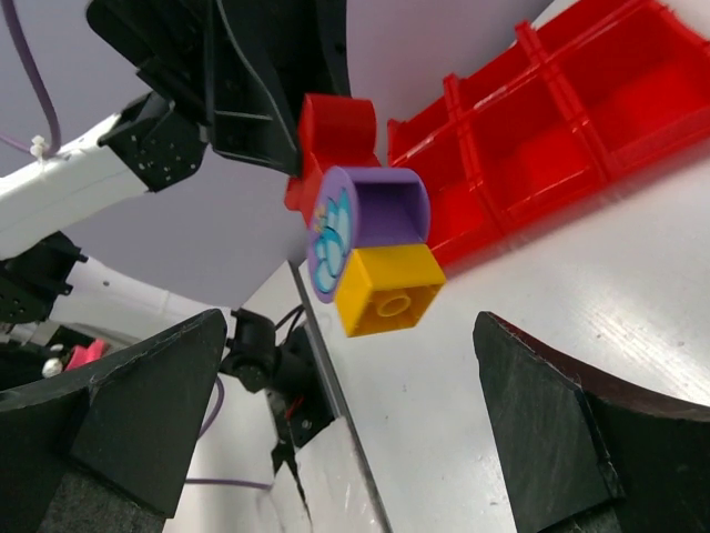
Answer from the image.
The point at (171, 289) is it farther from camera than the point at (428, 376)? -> yes
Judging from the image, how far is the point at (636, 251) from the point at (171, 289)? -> In the real scene, the point at (636, 251) and the point at (171, 289) are separated by 76.3 cm, point to point.
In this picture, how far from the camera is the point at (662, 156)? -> Seen from the camera, the point at (662, 156) lies at a depth of 42.4 cm.
